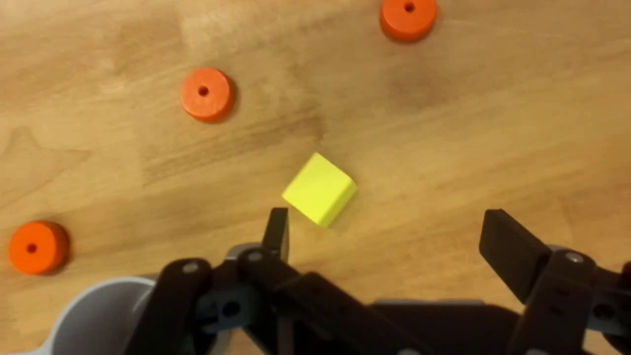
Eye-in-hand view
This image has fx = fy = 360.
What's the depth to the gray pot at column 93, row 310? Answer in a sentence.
It's about 20.3 centimetres away.
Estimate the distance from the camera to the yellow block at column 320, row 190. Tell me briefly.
21.3 centimetres from the camera.
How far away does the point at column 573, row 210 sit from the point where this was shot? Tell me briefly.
Estimated at 22.7 centimetres.
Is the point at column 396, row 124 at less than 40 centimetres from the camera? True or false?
true
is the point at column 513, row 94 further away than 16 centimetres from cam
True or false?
true
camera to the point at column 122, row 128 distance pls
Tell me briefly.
Close to 25.9 centimetres.
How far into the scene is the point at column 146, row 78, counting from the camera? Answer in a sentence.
The point at column 146, row 78 sits about 26.1 centimetres away.
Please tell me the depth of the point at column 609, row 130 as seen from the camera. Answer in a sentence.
I'd estimate 22.9 centimetres.
